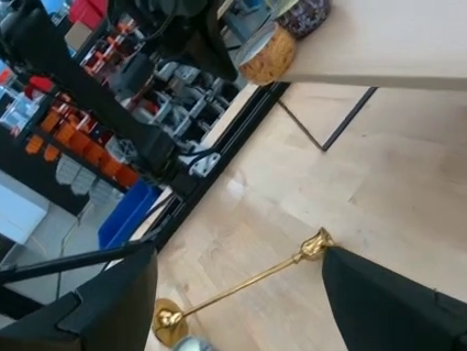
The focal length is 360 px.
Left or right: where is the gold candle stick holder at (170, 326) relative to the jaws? Pretty sure it's left.
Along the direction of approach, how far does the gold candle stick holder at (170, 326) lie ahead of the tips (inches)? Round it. Estimated 11 inches.
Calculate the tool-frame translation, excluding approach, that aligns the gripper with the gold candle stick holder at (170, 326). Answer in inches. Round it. Shift 2 inches left and 10 inches down.
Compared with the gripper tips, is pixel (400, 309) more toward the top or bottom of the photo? Pixel (400, 309) is closer to the bottom edge than the gripper tips.
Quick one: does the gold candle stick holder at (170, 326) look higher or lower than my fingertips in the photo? In the photo, the gold candle stick holder at (170, 326) appears lower than the fingertips.
